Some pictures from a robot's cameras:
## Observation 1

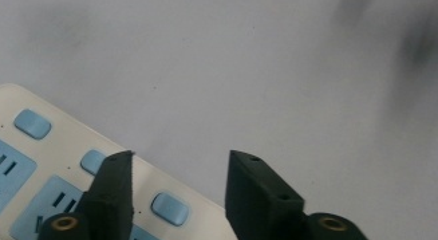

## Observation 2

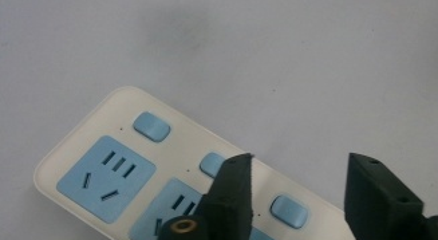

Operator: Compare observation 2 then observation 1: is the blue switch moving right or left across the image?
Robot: left
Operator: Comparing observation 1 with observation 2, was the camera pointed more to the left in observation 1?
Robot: no
